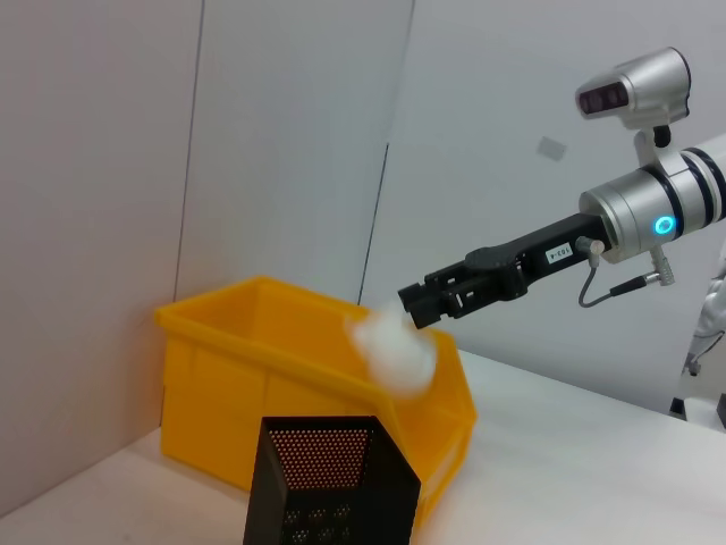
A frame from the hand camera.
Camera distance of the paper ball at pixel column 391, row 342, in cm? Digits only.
53.2
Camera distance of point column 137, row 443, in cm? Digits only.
54.9
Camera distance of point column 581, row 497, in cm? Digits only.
58.2
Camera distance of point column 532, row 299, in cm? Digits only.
85.0
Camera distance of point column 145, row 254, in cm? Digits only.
49.9
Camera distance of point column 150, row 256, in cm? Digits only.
50.4
